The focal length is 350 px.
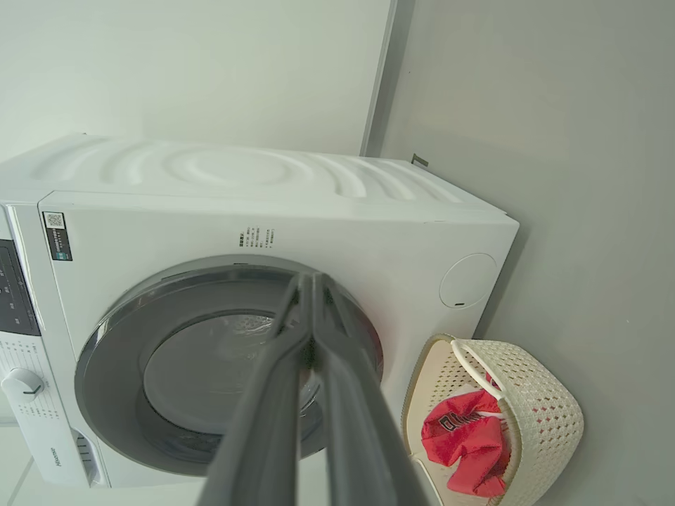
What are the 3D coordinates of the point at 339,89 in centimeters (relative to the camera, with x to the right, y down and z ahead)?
(0.5, -40.1, 85.4)

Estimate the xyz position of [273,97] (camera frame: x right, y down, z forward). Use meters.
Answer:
(-0.154, -0.374, 0.817)

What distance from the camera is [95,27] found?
0.668 m

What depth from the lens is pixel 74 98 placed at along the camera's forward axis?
0.707m

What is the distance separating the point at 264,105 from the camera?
0.827 metres

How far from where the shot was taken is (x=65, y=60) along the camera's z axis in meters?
0.674

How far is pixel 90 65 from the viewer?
68.9 cm

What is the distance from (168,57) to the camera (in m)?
0.726

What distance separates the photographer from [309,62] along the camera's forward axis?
2.690 ft

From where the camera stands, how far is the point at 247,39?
0.763m

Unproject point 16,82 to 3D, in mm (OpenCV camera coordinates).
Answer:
(-698, -375, 660)

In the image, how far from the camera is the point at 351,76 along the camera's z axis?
85.7cm
